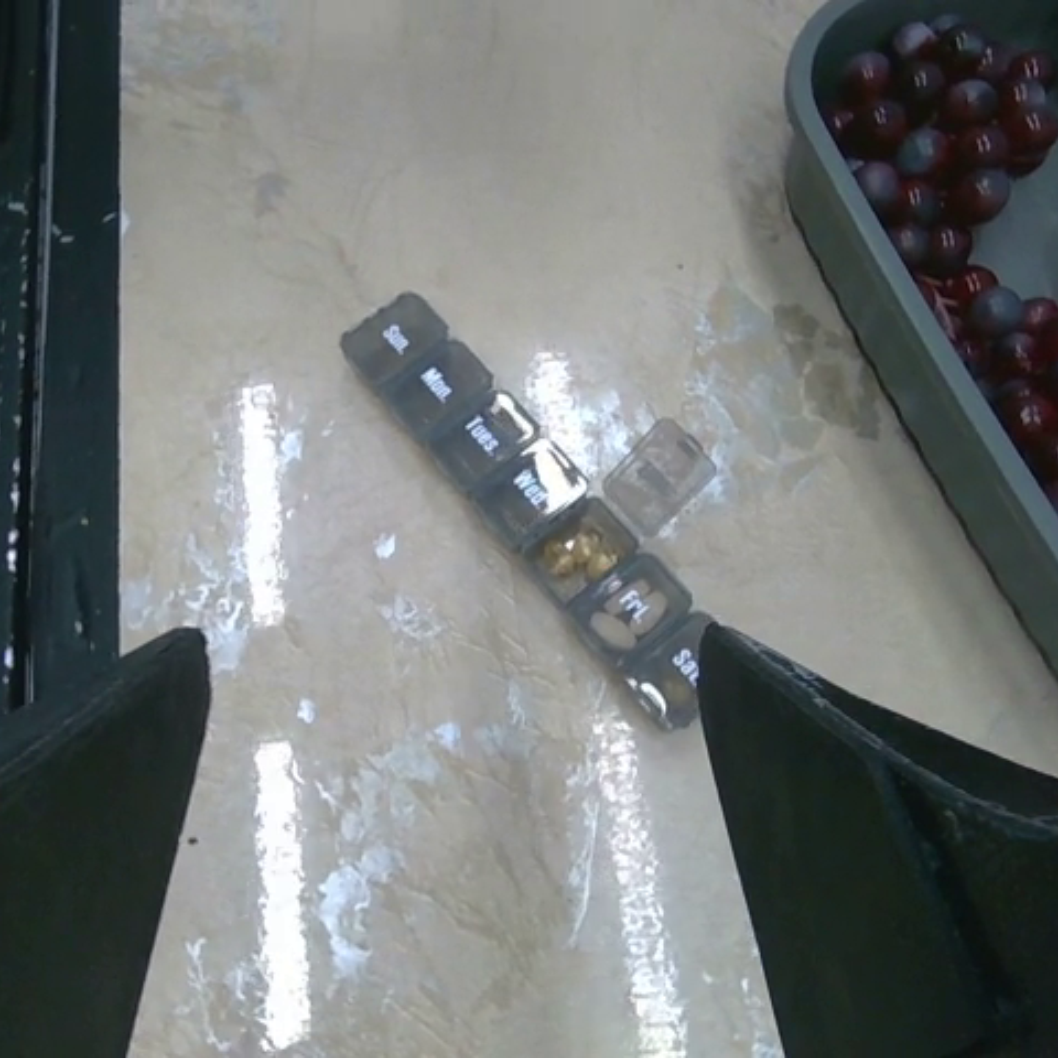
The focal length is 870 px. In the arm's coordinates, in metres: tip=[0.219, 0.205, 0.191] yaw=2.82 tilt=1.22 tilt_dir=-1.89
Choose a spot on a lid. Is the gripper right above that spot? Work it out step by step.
Lid: at (666, 468)
Where the gripper would land: (469, 754)
Gap right in the picture ~ 0.070 m
Gap up in the picture ~ 0.093 m
Picture right, in the arm's axes = (cos(yaw), sin(yaw)) = (cos(2.82), sin(2.82)) = (-0.949, 0.316)
Picture up, in the arm's axes = (-sin(yaw), cos(yaw)) = (-0.316, -0.949)
Move = gap right * picture right + gap up * picture up = 0.070 * (-0.949, 0.316) + 0.093 * (-0.316, -0.949) = (-0.096, -0.066) m
New position = tip + move = (0.219, 0.205) + (-0.096, -0.066) = (0.123, 0.139) m
Distance to move = sqrt((-0.096)**2 + (-0.066)**2) = 0.116 m
Lined up (within 0.02 m)? 0.116 >= 0.02, so no
